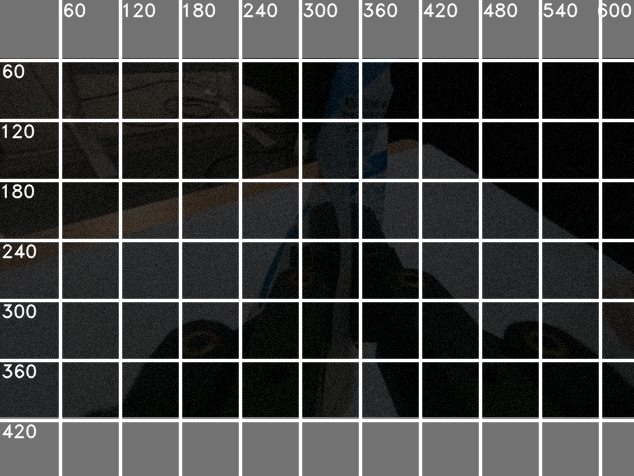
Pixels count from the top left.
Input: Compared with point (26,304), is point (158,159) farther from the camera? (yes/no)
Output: yes
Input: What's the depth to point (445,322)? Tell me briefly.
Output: 6.3 centimetres from the camera.
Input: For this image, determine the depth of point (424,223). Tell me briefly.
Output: The camera is 39.5 centimetres from point (424,223).
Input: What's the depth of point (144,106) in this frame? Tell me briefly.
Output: Maybe 171.5 centimetres.
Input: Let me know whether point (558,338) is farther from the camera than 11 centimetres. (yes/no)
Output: no
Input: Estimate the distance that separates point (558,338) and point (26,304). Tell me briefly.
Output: Looks like 28.4 centimetres.
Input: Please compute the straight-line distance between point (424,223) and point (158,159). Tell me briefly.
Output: Roughly 135.1 centimetres.
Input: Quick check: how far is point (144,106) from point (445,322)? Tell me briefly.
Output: Approximately 202.8 centimetres.
